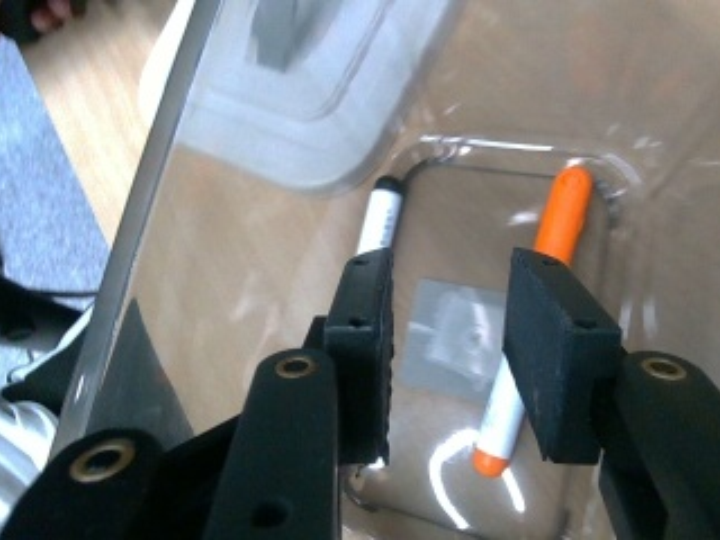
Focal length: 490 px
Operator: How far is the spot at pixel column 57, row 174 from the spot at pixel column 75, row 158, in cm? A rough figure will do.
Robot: 107 centimeters.
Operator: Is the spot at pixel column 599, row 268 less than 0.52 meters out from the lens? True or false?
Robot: True.
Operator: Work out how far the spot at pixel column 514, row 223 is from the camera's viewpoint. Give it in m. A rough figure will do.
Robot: 0.23 meters.
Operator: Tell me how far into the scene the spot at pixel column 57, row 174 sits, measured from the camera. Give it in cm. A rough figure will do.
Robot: 124 centimeters.
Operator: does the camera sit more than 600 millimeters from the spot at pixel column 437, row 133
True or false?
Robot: False.
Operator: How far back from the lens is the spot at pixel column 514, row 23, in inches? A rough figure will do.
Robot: 10 inches.
